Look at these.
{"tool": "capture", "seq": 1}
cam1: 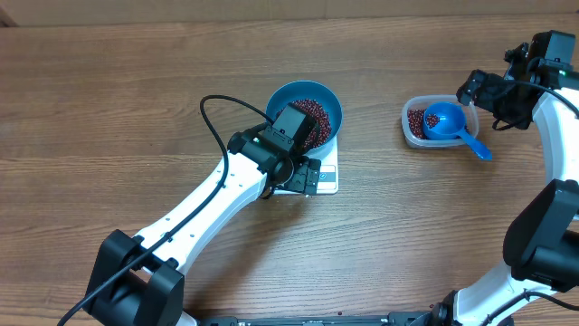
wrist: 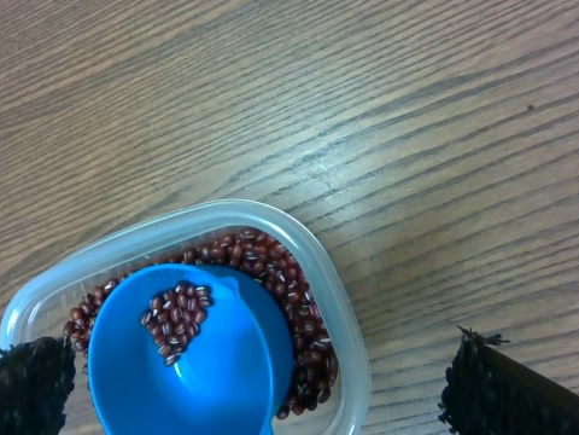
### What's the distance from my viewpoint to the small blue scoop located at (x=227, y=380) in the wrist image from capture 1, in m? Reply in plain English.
From where the picture was taken, the small blue scoop located at (x=227, y=380) in the wrist image from capture 1 is about 0.195 meters away.

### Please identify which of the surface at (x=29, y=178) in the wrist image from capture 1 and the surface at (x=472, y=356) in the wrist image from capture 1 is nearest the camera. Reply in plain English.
Comparing the surface at (x=29, y=178) in the wrist image from capture 1 and the surface at (x=472, y=356) in the wrist image from capture 1, the smaller distance from the camera belongs to the surface at (x=472, y=356) in the wrist image from capture 1.

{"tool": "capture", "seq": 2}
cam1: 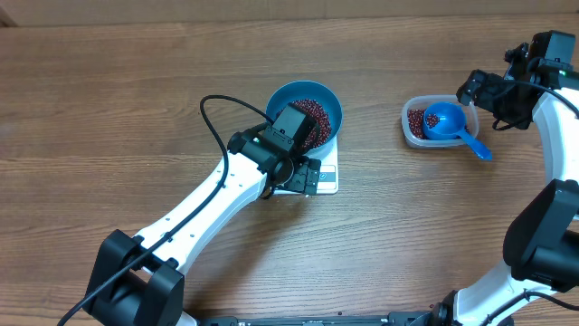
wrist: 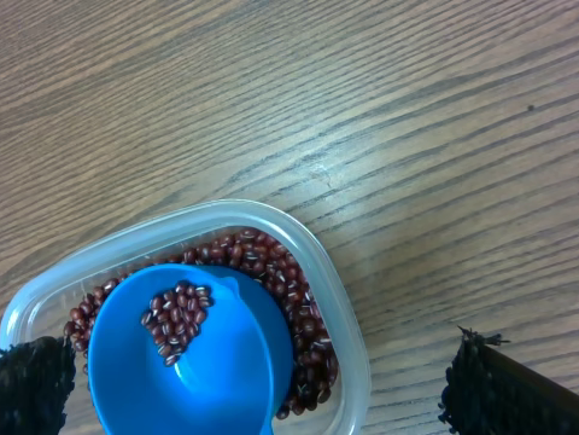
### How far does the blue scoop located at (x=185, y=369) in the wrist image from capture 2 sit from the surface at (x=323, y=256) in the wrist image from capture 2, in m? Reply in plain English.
Between the surface at (x=323, y=256) in the wrist image from capture 2 and the blue scoop located at (x=185, y=369) in the wrist image from capture 2, the distance is 0.104 meters.

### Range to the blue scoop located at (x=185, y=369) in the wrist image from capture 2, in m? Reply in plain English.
The depth at the blue scoop located at (x=185, y=369) in the wrist image from capture 2 is 0.200 meters.

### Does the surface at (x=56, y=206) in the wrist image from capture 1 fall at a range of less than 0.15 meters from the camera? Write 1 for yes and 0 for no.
0

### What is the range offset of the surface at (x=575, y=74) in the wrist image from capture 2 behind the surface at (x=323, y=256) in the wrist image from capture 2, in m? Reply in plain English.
The surface at (x=575, y=74) in the wrist image from capture 2 is farther from the camera than the surface at (x=323, y=256) in the wrist image from capture 2 by 0.047 meters.

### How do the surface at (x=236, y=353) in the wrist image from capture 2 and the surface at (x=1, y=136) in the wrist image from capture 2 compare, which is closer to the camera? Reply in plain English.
Measured from the camera, the closer of the surface at (x=236, y=353) in the wrist image from capture 2 and the surface at (x=1, y=136) in the wrist image from capture 2 is the surface at (x=236, y=353) in the wrist image from capture 2.

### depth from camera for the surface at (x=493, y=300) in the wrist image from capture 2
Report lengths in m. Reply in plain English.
Relative to the camera, the surface at (x=493, y=300) in the wrist image from capture 2 sits at a depth of 0.206 meters.

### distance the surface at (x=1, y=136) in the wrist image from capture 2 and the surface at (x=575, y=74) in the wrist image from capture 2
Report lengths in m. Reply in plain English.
A string stretched from the surface at (x=1, y=136) in the wrist image from capture 2 to the surface at (x=575, y=74) in the wrist image from capture 2 would measure 0.340 meters.

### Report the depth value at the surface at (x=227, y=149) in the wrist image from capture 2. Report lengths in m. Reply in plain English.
The depth at the surface at (x=227, y=149) in the wrist image from capture 2 is 0.227 meters.

